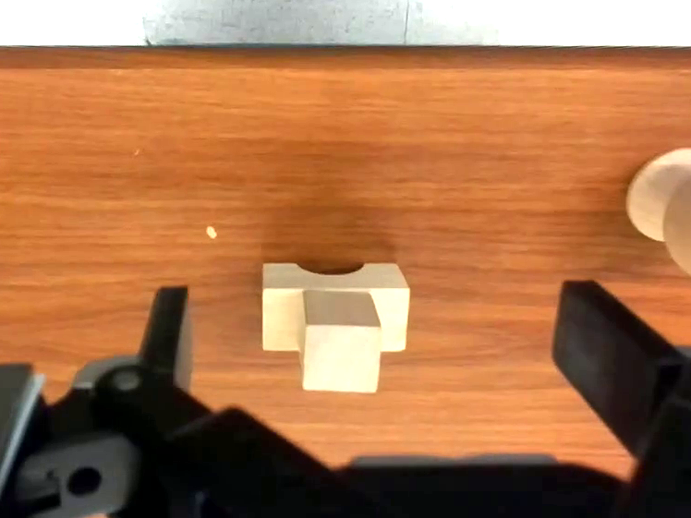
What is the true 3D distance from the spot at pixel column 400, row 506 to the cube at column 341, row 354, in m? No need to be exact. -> 0.17m.
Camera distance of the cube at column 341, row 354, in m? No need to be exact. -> 0.25m.
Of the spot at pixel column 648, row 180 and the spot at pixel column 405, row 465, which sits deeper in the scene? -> The spot at pixel column 648, row 180.
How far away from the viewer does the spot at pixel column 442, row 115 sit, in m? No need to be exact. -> 0.29m.
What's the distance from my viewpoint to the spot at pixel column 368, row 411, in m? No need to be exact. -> 0.34m.
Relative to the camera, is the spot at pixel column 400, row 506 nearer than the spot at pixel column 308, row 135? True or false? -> True.
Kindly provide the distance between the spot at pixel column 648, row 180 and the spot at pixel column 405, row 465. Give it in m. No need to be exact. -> 0.22m.
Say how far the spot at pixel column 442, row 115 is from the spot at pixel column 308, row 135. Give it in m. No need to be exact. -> 0.06m.
